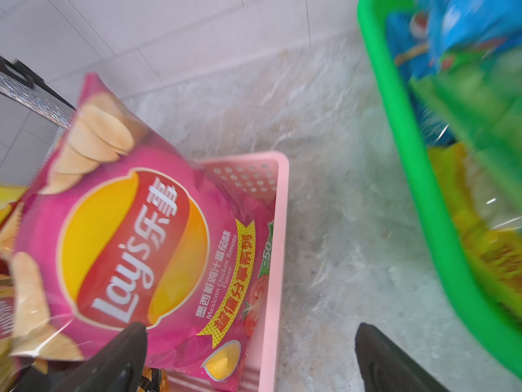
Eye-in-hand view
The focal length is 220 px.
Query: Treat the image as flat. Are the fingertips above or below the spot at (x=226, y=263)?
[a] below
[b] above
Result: a
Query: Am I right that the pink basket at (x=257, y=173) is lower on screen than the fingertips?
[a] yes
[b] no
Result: b
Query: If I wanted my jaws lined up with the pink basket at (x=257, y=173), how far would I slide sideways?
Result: Right: 0.4 centimeters
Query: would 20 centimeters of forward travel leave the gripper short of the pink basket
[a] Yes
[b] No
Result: b
